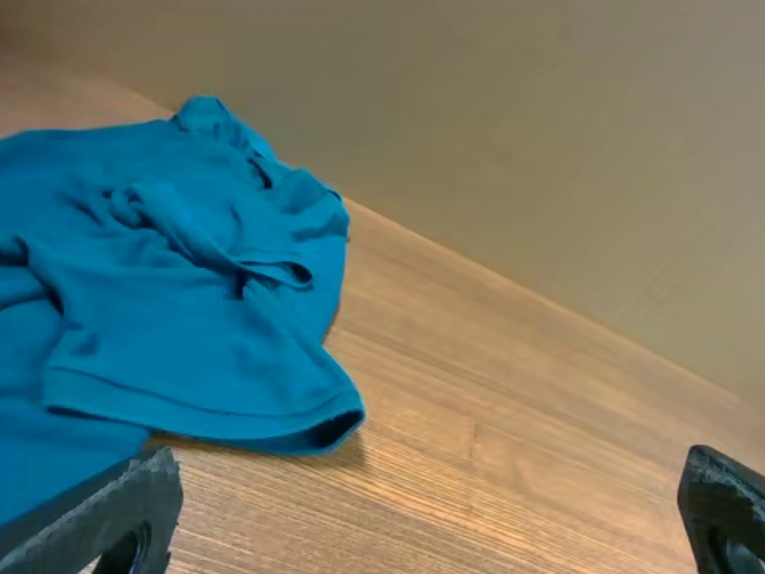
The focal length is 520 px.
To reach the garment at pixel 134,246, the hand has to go left.
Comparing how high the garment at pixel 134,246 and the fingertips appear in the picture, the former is higher.
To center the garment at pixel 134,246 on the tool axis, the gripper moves 8 in left and 2 in down.
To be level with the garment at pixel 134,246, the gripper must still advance 9 in.
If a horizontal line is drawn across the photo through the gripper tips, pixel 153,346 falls above it.
